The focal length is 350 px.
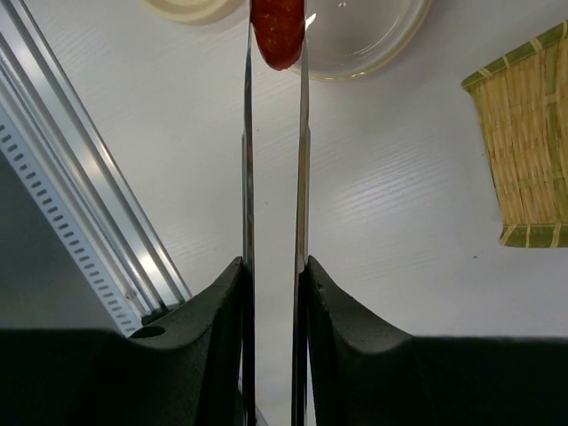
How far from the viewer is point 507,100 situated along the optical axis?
224 millimetres

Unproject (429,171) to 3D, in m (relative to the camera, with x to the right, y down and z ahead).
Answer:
(0.116, -0.035, 0.277)

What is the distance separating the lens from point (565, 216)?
0.241m

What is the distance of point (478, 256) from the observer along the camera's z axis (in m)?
0.294

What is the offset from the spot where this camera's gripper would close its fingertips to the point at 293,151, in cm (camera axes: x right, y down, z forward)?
(1.2, -7.6, 15.1)

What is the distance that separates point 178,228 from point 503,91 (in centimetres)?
30.5

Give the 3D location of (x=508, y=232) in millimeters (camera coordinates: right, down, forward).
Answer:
(166, 12, 253)

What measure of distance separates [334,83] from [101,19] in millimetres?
211

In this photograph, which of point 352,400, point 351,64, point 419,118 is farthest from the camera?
point 419,118

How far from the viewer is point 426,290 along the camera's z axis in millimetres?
319

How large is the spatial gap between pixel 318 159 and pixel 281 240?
89 mm

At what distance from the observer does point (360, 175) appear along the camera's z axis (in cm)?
29.3

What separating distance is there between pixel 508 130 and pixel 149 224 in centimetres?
33.5

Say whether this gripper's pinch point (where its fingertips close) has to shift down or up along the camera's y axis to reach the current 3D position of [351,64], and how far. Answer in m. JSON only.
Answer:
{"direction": "up", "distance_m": 0.117}

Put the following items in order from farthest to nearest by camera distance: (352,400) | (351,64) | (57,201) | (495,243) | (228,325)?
(57,201) > (495,243) > (351,64) > (228,325) > (352,400)

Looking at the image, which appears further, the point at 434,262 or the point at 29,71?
the point at 29,71

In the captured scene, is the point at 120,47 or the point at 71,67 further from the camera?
the point at 71,67

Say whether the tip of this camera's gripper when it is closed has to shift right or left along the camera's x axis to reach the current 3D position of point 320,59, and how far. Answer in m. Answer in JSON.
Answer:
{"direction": "right", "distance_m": 0.030}

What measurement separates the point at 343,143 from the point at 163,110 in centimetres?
16.6

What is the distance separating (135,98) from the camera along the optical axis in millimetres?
320

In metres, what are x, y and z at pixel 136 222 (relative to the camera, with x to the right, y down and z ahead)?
(-0.161, 0.007, 0.377)

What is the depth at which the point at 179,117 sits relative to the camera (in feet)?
1.035

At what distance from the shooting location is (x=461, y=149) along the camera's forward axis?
0.265m

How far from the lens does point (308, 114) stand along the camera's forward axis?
279 mm

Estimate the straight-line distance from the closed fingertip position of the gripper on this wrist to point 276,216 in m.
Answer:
0.181

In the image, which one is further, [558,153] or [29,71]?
[29,71]

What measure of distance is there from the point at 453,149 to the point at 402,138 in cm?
3.9
